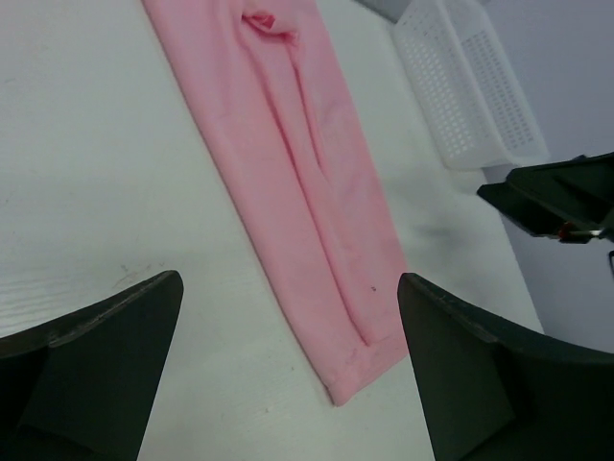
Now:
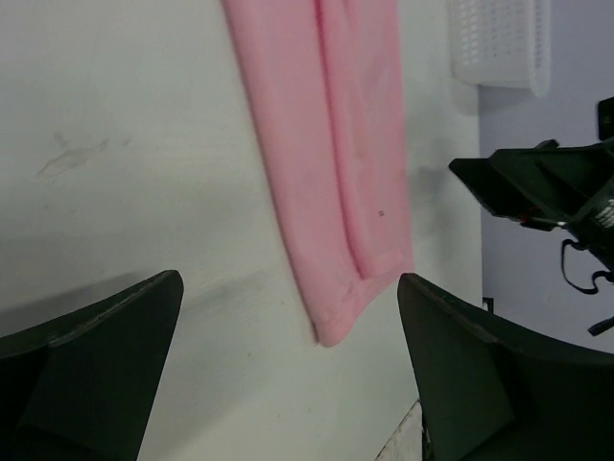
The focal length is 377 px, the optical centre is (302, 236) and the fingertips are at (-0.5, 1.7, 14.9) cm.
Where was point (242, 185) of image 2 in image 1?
[245, 281]
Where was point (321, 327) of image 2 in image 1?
[332, 389]
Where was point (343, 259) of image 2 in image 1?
[346, 331]
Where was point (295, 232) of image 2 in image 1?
[293, 311]
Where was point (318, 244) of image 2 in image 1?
[316, 318]
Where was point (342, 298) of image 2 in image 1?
[346, 361]
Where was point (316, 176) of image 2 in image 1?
[305, 267]
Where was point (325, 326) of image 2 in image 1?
[333, 387]
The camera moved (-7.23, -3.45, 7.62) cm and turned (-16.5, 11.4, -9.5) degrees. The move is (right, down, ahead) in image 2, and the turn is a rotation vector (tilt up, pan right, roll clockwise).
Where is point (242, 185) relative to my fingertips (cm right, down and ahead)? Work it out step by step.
In image 1: (245, 281)
Lens distortion: small
Corrected for the turn = (245, 281) rotated by (16.5, -11.4, 9.5) degrees = (166, 154)
Shift in x = 166 - 242 = -76 px
Pixels from centre = 166 - 302 = -136 px
Depth = (focal length * move right - pixels from centre * move ahead) / shift = (377 * (-7.23) - (-136) * 7.62) / (-76) = (-2725.71 - (-1036.32)) / (-76) = -1689.39 / (-76) = 22.2 cm
Right of the camera = (x - centre x) * depth / focal length = (242 - 302) * 22.2 / 377 = -3.5 cm
Down from the camera = (y - centre y) * depth / focal length = (185 - 236) * 22.2 / 377 = -3.0 cm
Offset = (right, down, depth) - fingertips = (-3.5, -3.0, 22.2) - (-0.5, 1.7, 14.9) = (-3.0, -4.7, 7.3) cm
If I closed now, would that point be between the fingertips? no
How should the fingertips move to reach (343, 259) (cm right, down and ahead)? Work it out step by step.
In image 1: (346, 331)
Lens distortion: small
Corrected for the turn = (346, 331) rotated by (16.5, -11.4, 9.5) degrees = (263, 220)
Shift in x = 263 - 343 = -80 px
Pixels from centre = 263 - 302 = -39 px
Depth = (focal length * move right - pixels from centre * move ahead) / shift = (377 * (-7.23) - (-39) * 7.62) / (-80) = (-2725.71 - (-297.18)) / (-80) = -2428.53 / (-80) = 30.4 cm
Right of the camera = (x - centre x) * depth / focal length = (343 - 302) * 30.4 / 377 = 3.3 cm
Down from the camera = (y - centre y) * depth / focal length = (259 - 236) * 30.4 / 377 = 1.9 cm
Offset = (right, down, depth) - fingertips = (3.3, 1.9, 30.4) - (-0.5, 1.7, 14.9) = (3.8, 0.2, 15.5) cm
If I closed now, would that point be between the fingertips? no
